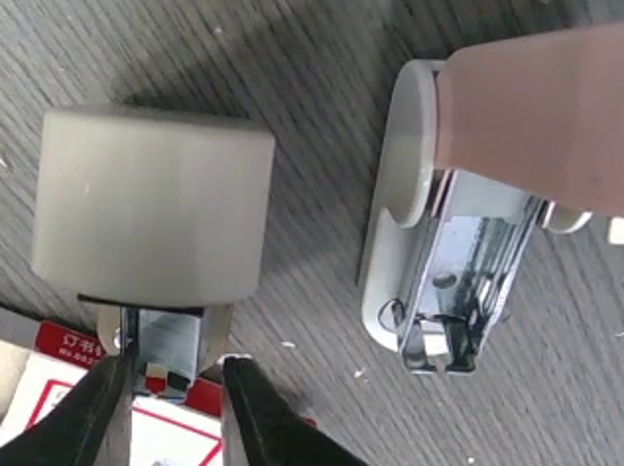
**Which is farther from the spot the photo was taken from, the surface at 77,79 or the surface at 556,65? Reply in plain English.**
Farther: the surface at 77,79

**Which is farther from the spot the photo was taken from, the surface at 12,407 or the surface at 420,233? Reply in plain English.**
Farther: the surface at 12,407

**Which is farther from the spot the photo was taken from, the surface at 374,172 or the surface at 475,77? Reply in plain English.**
Farther: the surface at 374,172

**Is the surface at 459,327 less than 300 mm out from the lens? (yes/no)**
Yes

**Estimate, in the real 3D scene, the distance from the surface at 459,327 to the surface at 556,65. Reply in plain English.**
About 84 mm, straight-line.

